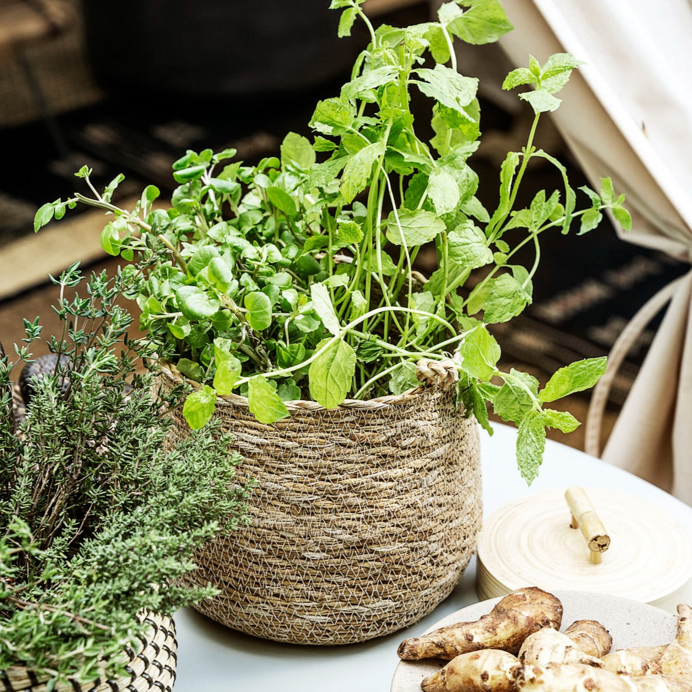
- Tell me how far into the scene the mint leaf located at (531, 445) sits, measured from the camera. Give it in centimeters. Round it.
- About 89 centimeters.
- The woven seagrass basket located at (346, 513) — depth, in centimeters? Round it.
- The woven seagrass basket located at (346, 513) sits about 93 centimeters away.
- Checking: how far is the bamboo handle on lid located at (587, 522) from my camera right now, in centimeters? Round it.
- 101 centimeters, roughly.
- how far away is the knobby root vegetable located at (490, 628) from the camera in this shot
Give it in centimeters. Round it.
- Somewhere near 90 centimeters.
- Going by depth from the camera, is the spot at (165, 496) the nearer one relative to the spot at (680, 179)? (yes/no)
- yes
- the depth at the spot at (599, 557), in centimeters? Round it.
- Roughly 103 centimeters from the viewpoint.
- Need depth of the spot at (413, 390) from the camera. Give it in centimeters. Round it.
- Depth: 91 centimeters.
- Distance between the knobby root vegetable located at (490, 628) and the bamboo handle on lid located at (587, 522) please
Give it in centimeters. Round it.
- Roughly 15 centimeters in a straight line.
